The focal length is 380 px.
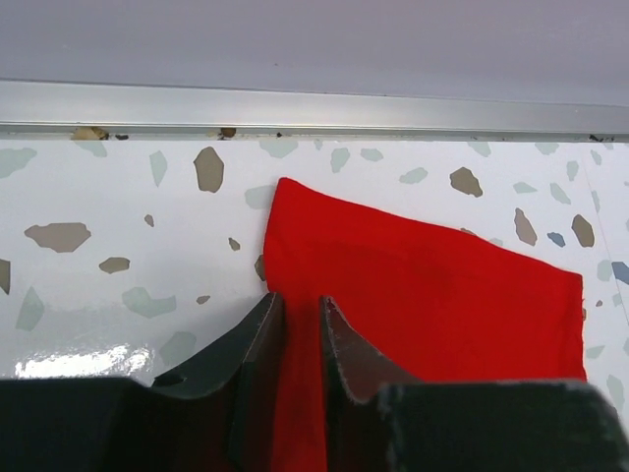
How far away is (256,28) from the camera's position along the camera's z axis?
158 millimetres

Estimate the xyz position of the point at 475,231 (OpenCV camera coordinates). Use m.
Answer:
(0.078, -0.004, 0.192)

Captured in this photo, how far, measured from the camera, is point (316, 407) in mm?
149

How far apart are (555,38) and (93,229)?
22.9 centimetres

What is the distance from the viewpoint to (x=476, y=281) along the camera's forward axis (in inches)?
7.16

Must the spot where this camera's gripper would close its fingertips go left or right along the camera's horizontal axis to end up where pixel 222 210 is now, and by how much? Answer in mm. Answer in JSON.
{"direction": "left", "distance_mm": 33}

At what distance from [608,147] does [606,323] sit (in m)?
0.109

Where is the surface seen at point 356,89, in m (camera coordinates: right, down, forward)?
(0.018, -0.077, 0.197)

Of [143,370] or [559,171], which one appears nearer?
[143,370]

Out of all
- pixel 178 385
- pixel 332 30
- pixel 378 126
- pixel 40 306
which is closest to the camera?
pixel 178 385

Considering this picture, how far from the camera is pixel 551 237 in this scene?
0.673 ft

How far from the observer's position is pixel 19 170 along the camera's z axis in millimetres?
144

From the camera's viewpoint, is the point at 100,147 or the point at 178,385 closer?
the point at 178,385

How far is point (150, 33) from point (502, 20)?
152 mm

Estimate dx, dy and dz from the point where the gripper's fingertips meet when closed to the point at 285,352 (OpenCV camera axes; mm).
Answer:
(-6, 20, 2)

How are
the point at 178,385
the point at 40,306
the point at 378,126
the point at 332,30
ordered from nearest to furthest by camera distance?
the point at 178,385
the point at 40,306
the point at 332,30
the point at 378,126

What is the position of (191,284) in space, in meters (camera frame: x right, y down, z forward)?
(-0.051, 0.018, 0.151)

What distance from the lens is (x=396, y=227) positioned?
178 mm

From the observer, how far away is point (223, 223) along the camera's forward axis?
16.0cm

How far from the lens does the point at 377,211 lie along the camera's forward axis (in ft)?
0.583

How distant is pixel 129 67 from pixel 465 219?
170 millimetres

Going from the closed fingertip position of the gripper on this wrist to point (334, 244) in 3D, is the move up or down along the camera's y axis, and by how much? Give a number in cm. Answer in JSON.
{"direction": "up", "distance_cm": 2.2}

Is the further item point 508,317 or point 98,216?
point 508,317

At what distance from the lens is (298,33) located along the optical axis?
0.164m

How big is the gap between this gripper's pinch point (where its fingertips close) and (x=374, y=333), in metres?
0.037

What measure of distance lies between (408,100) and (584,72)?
0.349ft

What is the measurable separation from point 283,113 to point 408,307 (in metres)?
0.108
